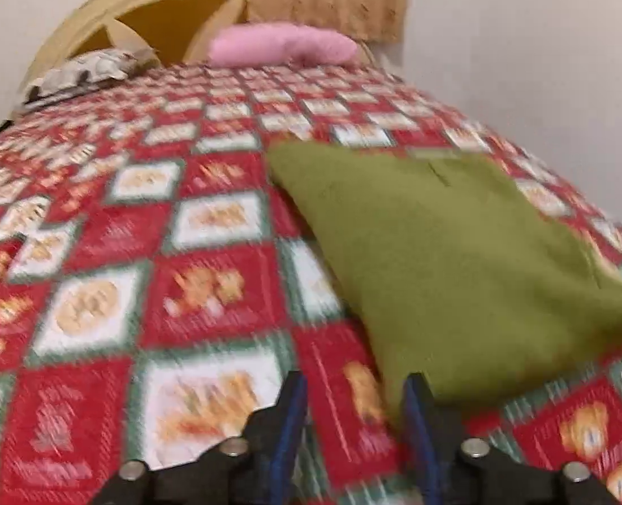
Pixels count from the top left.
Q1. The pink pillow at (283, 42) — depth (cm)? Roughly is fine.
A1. 105

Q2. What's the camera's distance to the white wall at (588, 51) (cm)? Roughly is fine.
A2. 94

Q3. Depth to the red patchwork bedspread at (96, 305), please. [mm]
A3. 208

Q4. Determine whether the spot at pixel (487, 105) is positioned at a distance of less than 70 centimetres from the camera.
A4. No

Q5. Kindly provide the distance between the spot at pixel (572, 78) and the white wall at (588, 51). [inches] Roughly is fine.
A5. 7

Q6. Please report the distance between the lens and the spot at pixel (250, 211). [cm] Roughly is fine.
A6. 30

